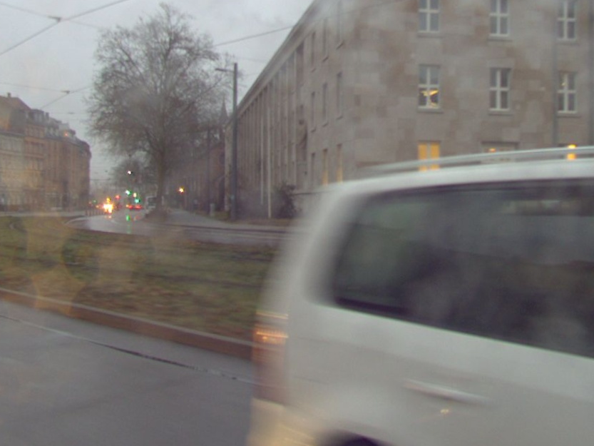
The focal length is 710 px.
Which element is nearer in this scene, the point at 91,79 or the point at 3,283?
the point at 3,283

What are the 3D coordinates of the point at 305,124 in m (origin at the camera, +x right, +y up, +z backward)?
(0.52, 6.00, -44.18)

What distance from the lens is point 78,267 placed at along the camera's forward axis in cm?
1525

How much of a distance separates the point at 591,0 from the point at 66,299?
29.4 feet

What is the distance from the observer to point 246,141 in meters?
76.7

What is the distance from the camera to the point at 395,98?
1291 inches

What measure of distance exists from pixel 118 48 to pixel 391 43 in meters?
33.3

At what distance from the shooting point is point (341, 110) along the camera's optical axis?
35.9 metres

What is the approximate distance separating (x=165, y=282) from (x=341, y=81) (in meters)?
25.5

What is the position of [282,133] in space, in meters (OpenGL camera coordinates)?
(-1.14, 6.62, -54.00)

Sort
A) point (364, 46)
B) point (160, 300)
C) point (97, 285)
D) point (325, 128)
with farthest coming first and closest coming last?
1. point (325, 128)
2. point (364, 46)
3. point (97, 285)
4. point (160, 300)

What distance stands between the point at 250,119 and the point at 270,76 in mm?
15166

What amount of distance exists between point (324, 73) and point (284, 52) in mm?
13202

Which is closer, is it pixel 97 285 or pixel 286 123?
pixel 97 285

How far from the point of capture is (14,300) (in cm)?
1019

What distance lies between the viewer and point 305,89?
44112 mm

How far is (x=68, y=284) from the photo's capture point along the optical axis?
11800 mm

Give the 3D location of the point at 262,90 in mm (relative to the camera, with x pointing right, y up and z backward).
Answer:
(-3144, 11659, -63730)

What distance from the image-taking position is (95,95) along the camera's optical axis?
60.0m

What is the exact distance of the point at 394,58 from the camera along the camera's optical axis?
32732 mm

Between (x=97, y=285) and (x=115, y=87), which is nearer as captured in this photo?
(x=97, y=285)

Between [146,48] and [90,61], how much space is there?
463cm

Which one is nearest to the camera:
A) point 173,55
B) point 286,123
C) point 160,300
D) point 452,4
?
point 452,4
